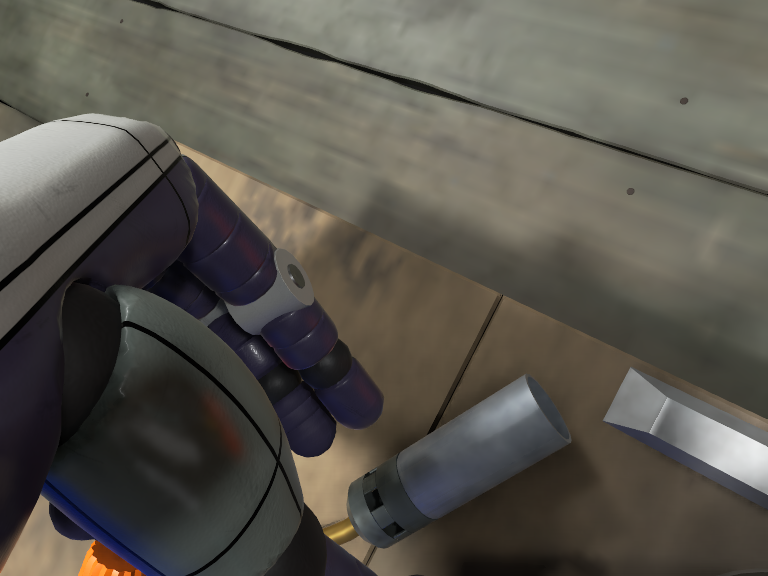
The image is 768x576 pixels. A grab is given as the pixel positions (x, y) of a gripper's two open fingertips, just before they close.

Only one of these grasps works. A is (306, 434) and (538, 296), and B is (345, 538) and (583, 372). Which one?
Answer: B

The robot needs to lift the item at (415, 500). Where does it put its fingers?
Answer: [[425, 399], [497, 537]]

